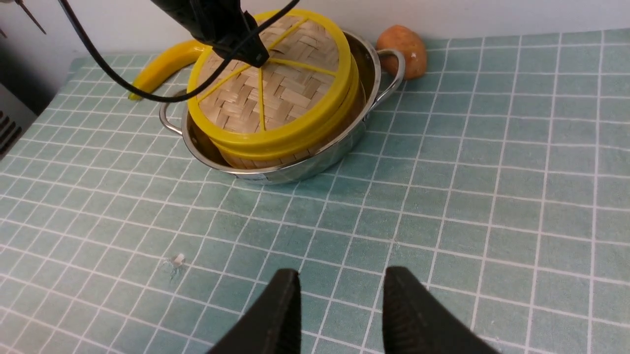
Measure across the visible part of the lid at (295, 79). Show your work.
Real size: about 21.6 cm
Edge pixels: (223, 148), (344, 34)
Size in the image = sqrt((344 - 223)^2 + (148 - 34)^2) = 166 px
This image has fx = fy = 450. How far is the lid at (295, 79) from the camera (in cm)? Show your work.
Depth = focal length * real size / size in the image = 450 * 21.6 / 166 = 58.6 cm
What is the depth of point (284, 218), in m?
0.581
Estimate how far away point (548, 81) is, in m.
0.580
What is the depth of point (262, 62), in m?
0.540
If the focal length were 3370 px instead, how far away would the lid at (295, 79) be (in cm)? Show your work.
Depth = focal length * real size / size in the image = 3370 * 21.6 / 166 = 438.5 cm
